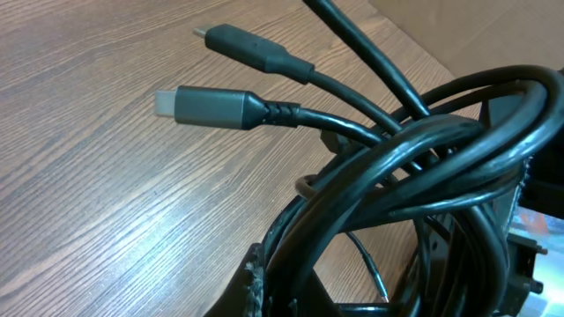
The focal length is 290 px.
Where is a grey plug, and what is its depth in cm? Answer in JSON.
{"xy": [198, 104], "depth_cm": 9.1}
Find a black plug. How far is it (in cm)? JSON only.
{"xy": [247, 46], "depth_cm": 10.0}
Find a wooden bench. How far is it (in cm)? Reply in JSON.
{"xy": [97, 211], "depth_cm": 34.5}
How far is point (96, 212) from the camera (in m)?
0.345
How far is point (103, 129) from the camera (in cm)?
39.1
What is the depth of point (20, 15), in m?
0.425
